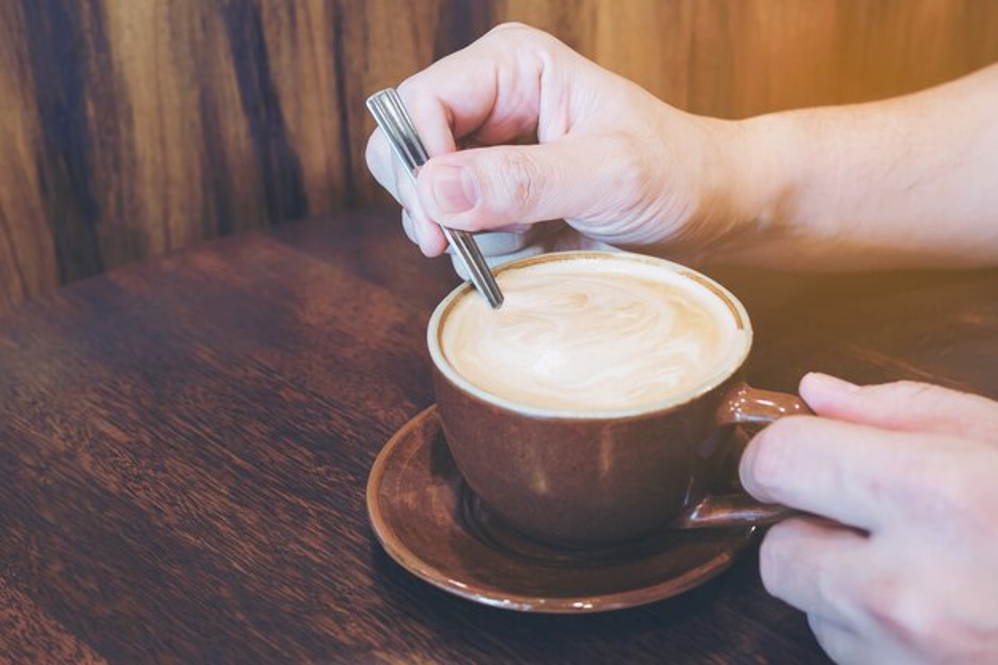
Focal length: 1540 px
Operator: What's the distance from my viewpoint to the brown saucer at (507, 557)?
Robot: 21.1 in
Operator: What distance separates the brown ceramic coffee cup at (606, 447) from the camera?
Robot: 19.7 in
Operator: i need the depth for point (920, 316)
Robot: 27.4 in
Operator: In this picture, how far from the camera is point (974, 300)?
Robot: 27.9 in
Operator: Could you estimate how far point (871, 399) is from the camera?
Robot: 20.1 in
